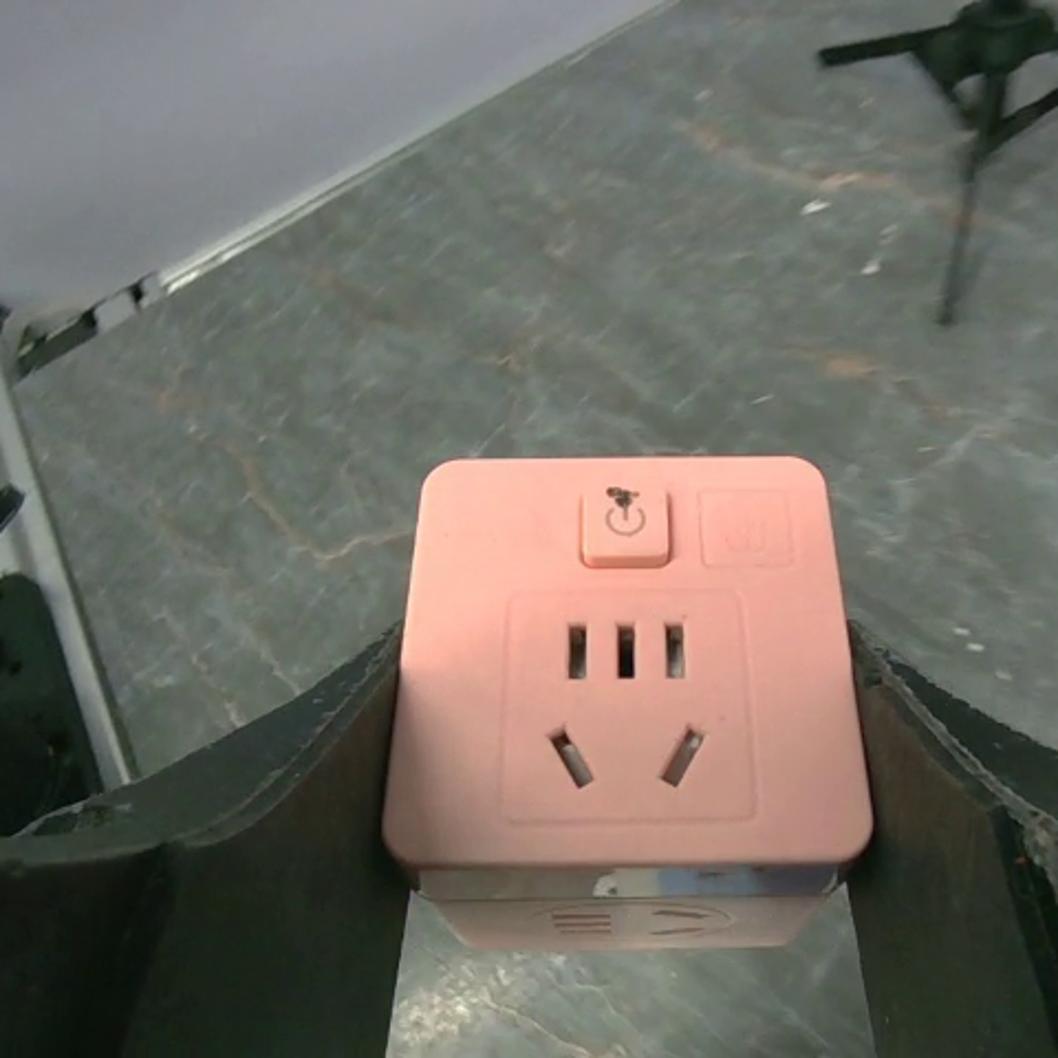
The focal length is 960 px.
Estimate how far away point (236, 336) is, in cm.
48.3
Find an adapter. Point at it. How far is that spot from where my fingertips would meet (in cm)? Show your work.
Where the fingertips would meet: at (631, 639), depth ≈ 15.0 cm
Adapter: at (629, 805), depth ≈ 11.3 cm
Forward = object depth − fingertip depth = 11.3 − 15.0 = -3.7 cm
Right of the fingertips ≈ 0.0 cm
Down from the fingertips ≈ 1.6 cm
Straight-line distance = √(forward² + right² + down²) = √((-3.7)² + 0.0² + 1.6²) = 4.0 cm
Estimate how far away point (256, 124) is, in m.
0.55
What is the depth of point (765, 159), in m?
0.48
